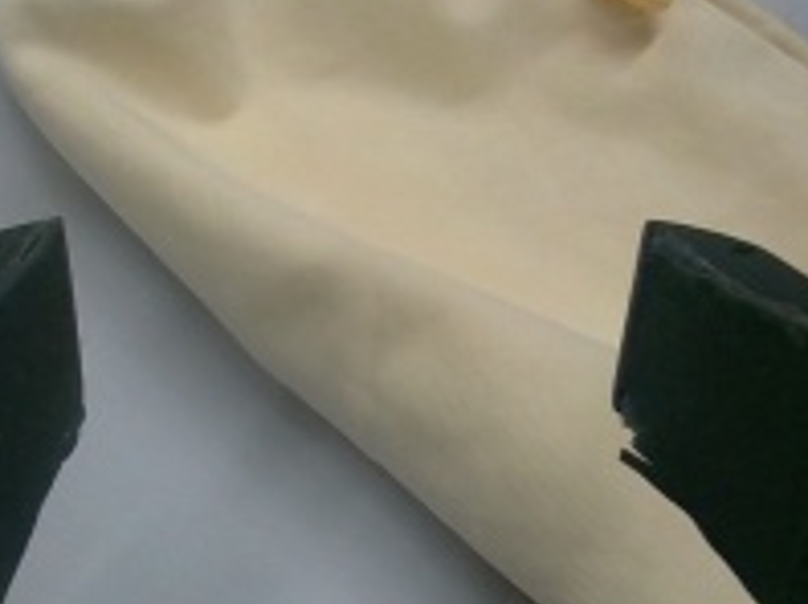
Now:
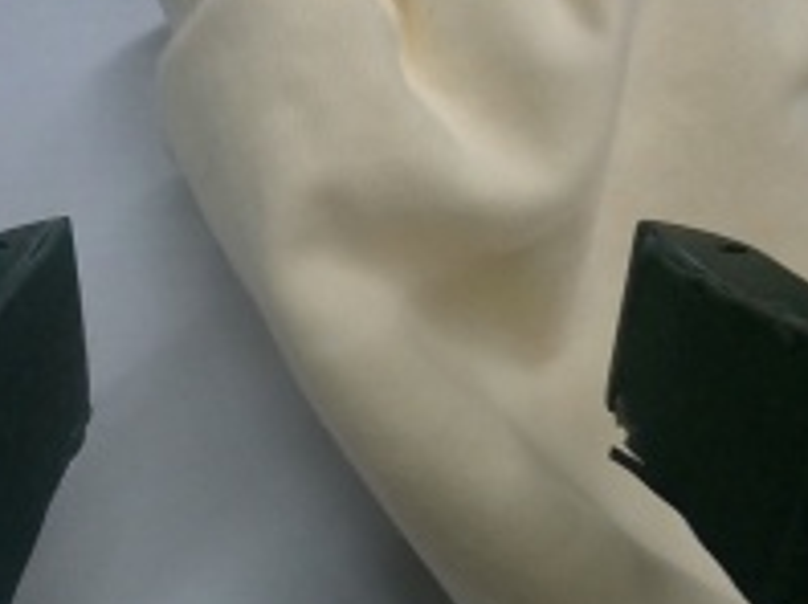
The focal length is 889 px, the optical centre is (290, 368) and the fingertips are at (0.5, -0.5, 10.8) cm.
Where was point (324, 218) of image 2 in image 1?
[31, 21]
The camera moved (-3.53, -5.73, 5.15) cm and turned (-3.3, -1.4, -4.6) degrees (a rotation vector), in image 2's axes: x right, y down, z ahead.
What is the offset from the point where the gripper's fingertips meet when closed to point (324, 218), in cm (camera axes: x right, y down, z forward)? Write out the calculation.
Same point in image 1: (31, 21)
Lens distortion: small
With the camera's turn undone = (31, 21) rotated by (3.3, 1.4, 4.6) degrees = (79, -56)
Shift in y = -56 - 218 = -274 px
Pixels from centre = -56 - 368 = -424 px
Depth = (focal length · move down - pixels from centre · move ahead) / shift = (889 · (-5.73) - (-424) · 5.15) / (-274) = (-5093.97 - (-2183.6)) / (-274) = -2910.37 / (-274) = 10.6 cm
Right of the camera = (x - centre x) · depth / focal length = (324 - 290) · 10.6 / 889 = 0.4 cm
Down from the camera = (y - centre y) · depth / focal length = (218 - 368) · 10.6 / 889 = -1.8 cm
Offset = (right, down, depth) - fingertips = (0.4, -1.8, 10.6) - (0.5, -0.5, 10.8) = (-0.1, -1.3, -0.2) cm
Between the fingers? maybe
